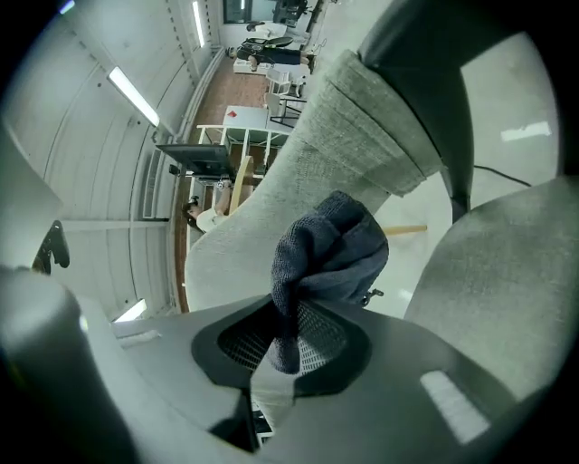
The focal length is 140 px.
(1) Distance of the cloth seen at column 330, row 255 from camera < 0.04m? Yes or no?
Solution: no
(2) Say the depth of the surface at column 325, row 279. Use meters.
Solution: approximately 0.091m
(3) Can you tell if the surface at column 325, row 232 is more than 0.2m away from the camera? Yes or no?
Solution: no
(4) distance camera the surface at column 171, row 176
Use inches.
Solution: approximately 85.3in
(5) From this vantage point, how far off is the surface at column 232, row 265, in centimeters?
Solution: approximately 18.2cm
